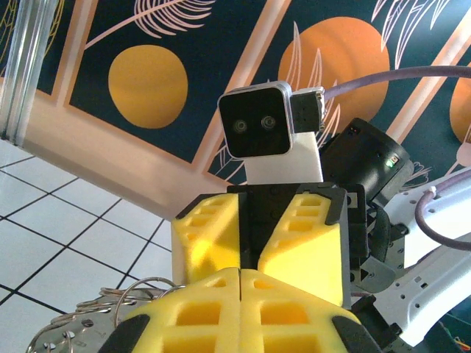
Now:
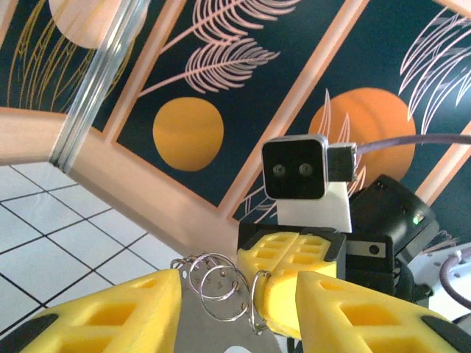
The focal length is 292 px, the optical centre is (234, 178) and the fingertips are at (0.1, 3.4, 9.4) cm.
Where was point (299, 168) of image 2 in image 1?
[261, 122]
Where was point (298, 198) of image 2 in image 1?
[263, 155]
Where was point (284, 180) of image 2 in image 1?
[247, 137]
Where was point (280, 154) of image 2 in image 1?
[239, 108]
